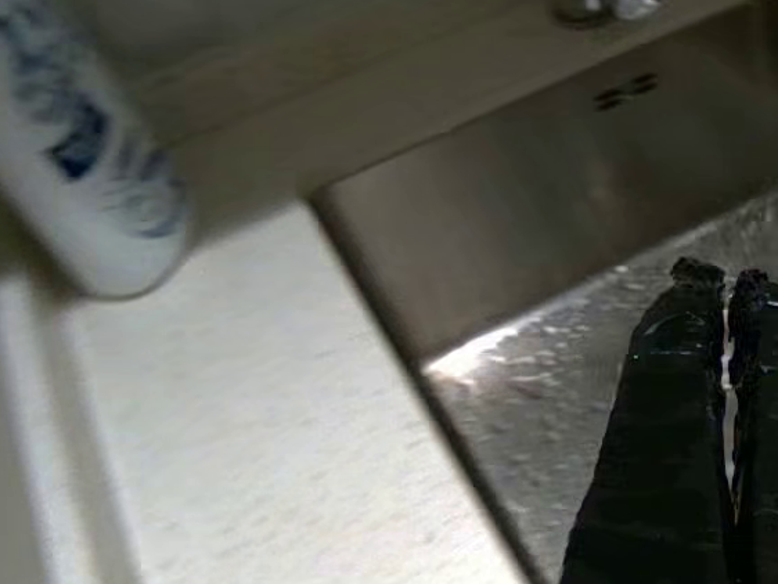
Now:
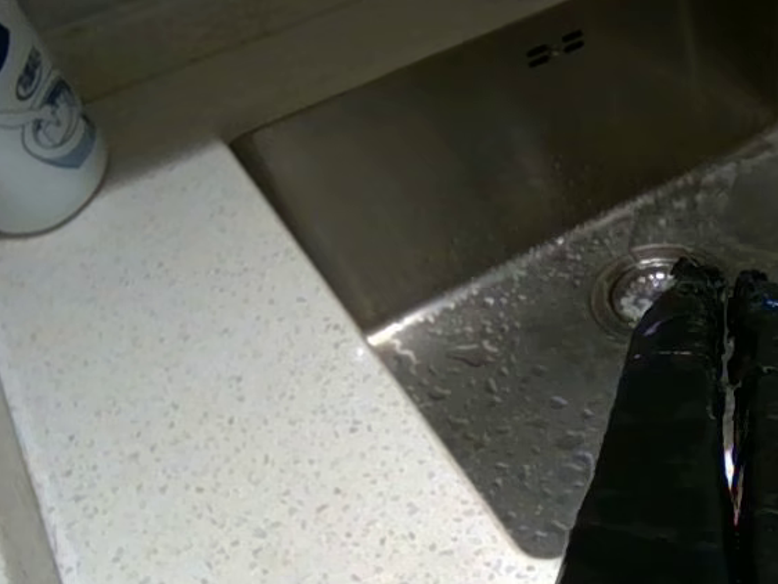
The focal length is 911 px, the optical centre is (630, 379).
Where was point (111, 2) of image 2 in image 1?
[196, 47]
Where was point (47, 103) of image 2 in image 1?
[143, 178]
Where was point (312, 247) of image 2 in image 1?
[383, 287]
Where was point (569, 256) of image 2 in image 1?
[630, 286]
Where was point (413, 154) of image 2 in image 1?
[482, 197]
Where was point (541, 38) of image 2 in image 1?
[613, 81]
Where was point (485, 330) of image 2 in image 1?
[545, 361]
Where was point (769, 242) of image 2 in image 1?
out of view
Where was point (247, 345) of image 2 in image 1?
[329, 438]
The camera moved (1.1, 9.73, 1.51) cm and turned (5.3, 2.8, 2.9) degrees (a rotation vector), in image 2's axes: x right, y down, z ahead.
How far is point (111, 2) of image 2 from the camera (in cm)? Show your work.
In image 1: (196, 47)
Lens distortion: small
With the camera's turn undone = (196, 47) rotated by (-5.3, -2.8, -2.9) degrees = (139, 156)
Disparity in y = 156 - 2 = 154 px
Pixels from centre = 156 - 379 = -223 px
Depth = (focal length * move down - pixels from centre * move ahead) / disparity = (911 * 9.73 - (-223) * 1.51) / 154 = (8864.03 - (-336.73)) / 154 = 9200.76 / 154 = 59.7 cm
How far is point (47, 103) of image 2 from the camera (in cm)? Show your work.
In image 1: (143, 178)
Lens distortion: small
With the camera's turn undone = (143, 178) rotated by (-5.3, -2.8, -2.9) degrees = (84, 287)
Disparity in y = 287 - 103 = 184 px
Pixels from centre = 287 - 379 = -92 px
Depth = (focal length * move down - pixels from centre * move ahead) / disparity = (911 * 9.73 - (-92) * 1.51) / 184 = (8864.03 - (-138.92)) / 184 = 9002.95 / 184 = 48.9 cm
